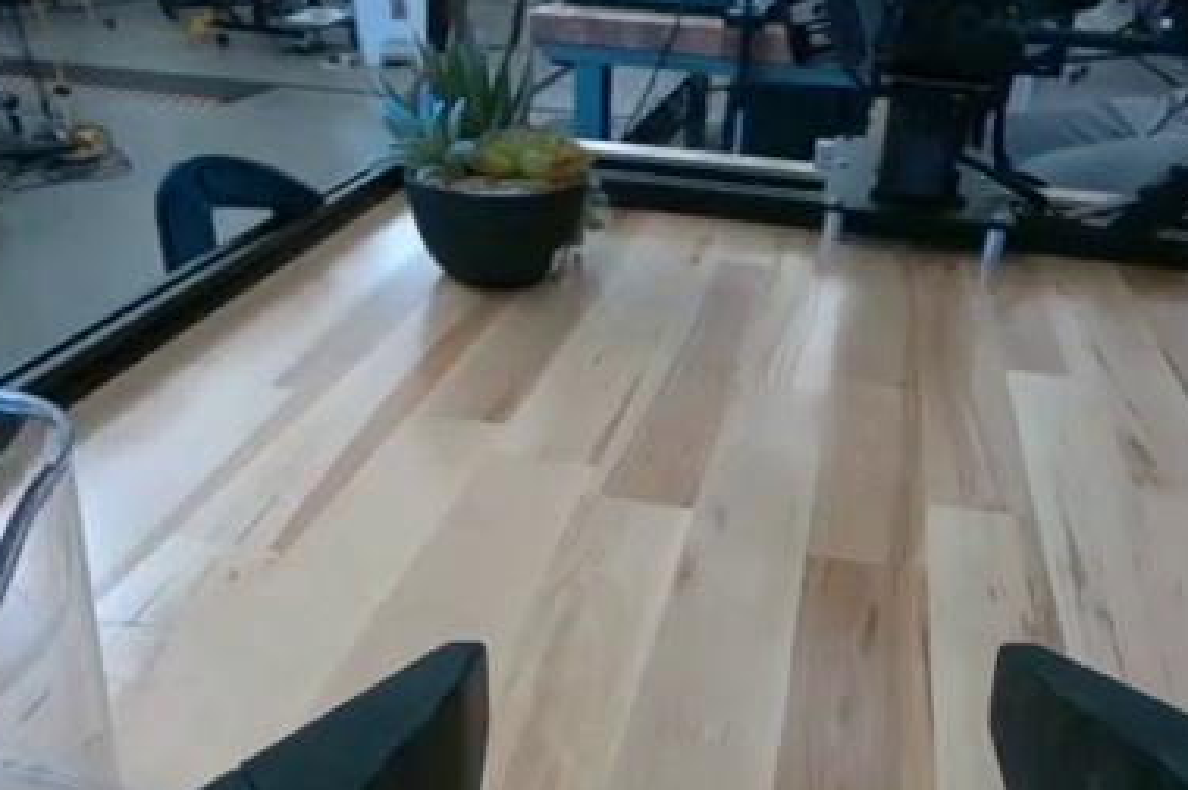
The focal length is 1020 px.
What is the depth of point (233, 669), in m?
0.306
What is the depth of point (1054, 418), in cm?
47.8
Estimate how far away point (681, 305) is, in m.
0.577
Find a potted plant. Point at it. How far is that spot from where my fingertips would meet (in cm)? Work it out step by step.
Where the fingertips would meet: pixel (756, 695), depth ~ 11.0 cm
Potted plant: pixel (499, 173), depth ~ 53.9 cm
Forward = object depth - fingertip depth = 53.9 - 11.0 = 42.9 cm
Right of the fingertips ~ -9.6 cm
Down from the fingertips ~ -20.2 cm
Straight-line distance = sqrt(forward**2 + right**2 + down**2) = sqrt(42.9**2 + (-9.6)**2 + (-20.2)**2) = 48.4 cm
